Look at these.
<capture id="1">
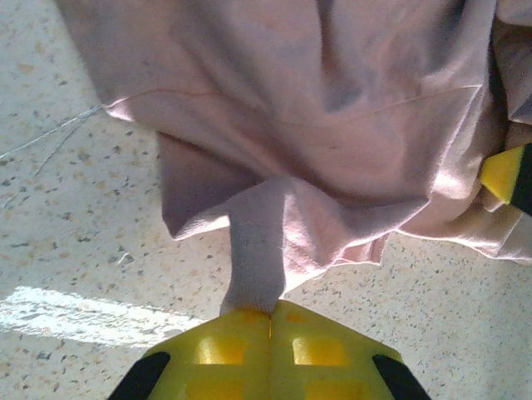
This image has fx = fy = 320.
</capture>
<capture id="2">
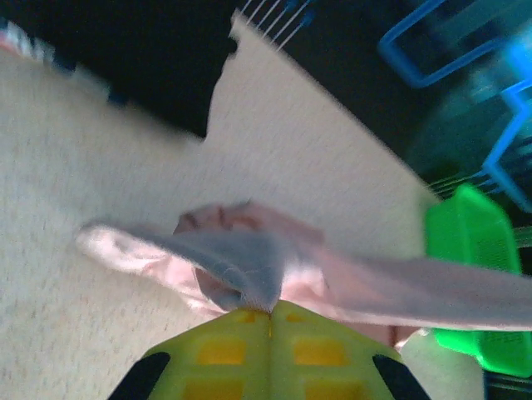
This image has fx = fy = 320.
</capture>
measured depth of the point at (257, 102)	55.0 cm.
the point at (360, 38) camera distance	55.8 cm.
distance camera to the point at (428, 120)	65.5 cm.
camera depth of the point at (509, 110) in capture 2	58.7 cm.
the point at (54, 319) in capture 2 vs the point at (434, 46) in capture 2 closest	The point at (54, 319) in capture 2.
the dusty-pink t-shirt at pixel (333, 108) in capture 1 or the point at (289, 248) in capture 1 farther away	The dusty-pink t-shirt at pixel (333, 108) in capture 1.
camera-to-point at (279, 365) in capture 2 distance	6.0 cm.
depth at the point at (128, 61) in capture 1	14.3 cm.
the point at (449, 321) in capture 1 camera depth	27.0 cm.
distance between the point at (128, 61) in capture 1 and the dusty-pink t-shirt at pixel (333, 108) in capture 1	9.5 cm.
